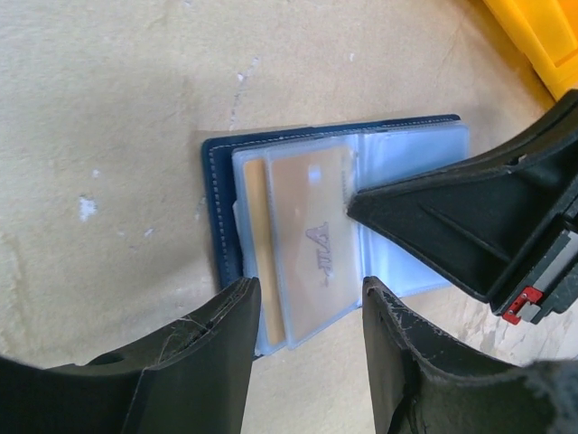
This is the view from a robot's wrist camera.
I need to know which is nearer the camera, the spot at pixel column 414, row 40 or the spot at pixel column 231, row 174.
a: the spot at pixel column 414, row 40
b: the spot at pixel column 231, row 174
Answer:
b
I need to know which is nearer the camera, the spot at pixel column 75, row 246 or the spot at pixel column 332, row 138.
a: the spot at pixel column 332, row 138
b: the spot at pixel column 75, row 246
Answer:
b
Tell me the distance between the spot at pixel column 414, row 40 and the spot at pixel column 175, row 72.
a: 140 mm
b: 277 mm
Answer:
a
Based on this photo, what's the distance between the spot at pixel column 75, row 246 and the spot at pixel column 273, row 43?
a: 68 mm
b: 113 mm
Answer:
b
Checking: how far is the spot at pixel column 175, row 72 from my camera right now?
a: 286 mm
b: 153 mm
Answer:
b
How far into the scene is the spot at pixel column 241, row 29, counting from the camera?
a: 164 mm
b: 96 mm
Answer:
a
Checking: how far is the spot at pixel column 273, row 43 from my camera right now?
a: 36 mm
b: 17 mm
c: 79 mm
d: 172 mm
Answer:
d
